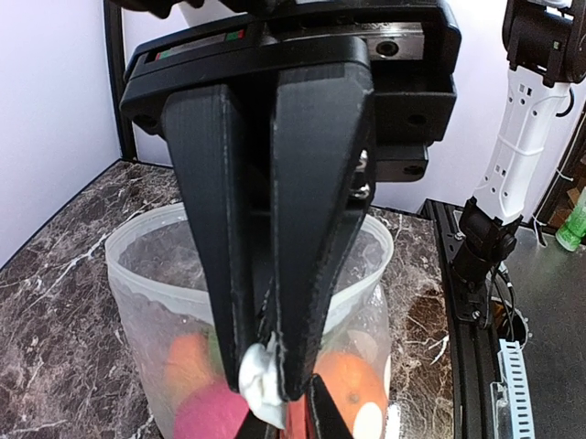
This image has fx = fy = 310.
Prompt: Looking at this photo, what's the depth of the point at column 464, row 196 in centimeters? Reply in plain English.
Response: Along the camera's viewing axis, the point at column 464, row 196 is 60.9cm out.

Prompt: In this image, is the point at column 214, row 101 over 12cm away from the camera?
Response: No.

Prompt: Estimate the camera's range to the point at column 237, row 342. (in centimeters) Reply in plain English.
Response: From the lens, the point at column 237, row 342 is about 7.3cm away.

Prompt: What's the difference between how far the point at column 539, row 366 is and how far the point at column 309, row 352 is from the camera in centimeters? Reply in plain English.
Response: From the viewpoint, the point at column 539, row 366 is farther than the point at column 309, row 352 by approximately 24.7cm.

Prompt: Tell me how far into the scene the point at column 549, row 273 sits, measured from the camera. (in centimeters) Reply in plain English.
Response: In camera coordinates, the point at column 549, row 273 has a depth of 46.8cm.

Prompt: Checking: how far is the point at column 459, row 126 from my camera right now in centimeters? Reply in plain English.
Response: Judging by eye, the point at column 459, row 126 is 52.7cm from the camera.

